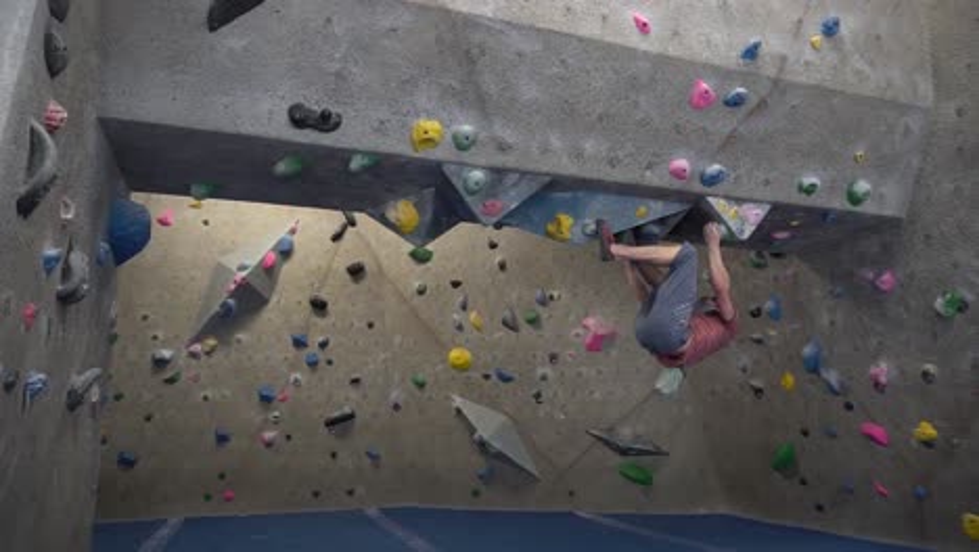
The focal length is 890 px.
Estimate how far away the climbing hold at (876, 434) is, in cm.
412.1
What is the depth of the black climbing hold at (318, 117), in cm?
247.9
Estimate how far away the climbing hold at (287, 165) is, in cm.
263.1
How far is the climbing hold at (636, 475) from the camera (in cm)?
548.0
